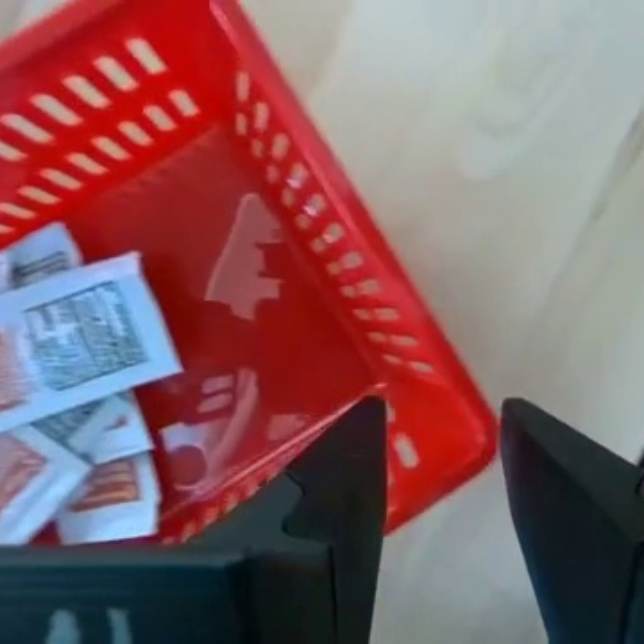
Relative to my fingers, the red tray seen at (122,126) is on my left.
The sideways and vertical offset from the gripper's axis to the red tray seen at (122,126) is 0.08m left and 0.05m up.
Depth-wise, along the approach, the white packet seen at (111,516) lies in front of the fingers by 0.03m.
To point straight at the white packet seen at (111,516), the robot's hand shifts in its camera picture down.
